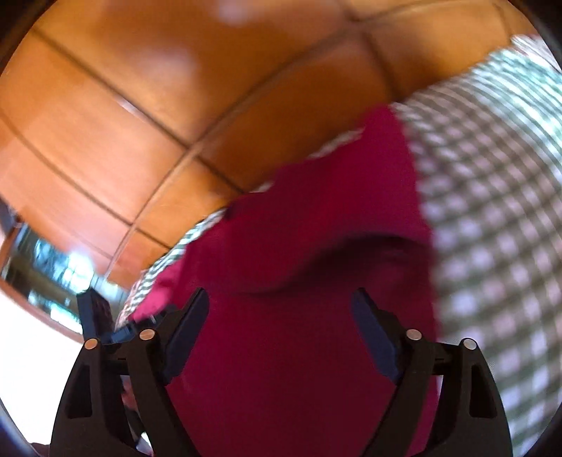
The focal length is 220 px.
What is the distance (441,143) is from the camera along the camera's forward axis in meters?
0.189

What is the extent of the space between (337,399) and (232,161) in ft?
1.403

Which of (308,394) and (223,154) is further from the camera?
(223,154)

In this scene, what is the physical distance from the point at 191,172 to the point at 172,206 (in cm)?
13.9

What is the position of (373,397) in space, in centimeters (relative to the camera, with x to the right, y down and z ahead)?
(6.9, 11.8, 11.7)

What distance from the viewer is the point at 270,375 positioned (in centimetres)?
18.3

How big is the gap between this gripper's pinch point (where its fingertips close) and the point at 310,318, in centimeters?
8.1

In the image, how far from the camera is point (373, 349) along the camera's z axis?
8.2 cm

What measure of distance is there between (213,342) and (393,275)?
0.236 m

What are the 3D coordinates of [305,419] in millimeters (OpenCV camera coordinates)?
(22, 153, 135)

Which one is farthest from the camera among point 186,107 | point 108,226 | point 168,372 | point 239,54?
point 108,226

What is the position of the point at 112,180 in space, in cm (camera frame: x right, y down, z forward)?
(-45.5, -15.0, 45.0)

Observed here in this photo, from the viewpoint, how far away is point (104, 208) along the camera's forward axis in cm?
53.2

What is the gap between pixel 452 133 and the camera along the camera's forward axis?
182 millimetres

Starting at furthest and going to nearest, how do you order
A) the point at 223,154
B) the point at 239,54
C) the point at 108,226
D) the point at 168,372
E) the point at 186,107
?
the point at 108,226
the point at 223,154
the point at 186,107
the point at 239,54
the point at 168,372

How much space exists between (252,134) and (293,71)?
0.141 meters

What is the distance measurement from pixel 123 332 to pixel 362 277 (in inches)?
11.08

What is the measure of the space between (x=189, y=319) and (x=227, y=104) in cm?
36.0

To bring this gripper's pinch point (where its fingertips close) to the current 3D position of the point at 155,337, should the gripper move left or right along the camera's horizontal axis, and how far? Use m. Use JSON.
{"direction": "left", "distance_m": 0.050}

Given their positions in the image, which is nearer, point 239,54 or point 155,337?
point 155,337

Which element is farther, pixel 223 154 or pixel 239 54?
pixel 223 154

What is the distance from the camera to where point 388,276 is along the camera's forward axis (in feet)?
0.548

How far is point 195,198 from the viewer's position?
0.507 m

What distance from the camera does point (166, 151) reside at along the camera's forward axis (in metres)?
0.398

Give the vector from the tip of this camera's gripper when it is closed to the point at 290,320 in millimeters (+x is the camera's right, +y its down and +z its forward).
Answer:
(9, 47, 78)

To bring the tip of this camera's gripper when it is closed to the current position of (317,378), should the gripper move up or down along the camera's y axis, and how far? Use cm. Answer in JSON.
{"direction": "down", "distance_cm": 8.3}

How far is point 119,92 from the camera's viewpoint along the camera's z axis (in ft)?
0.884
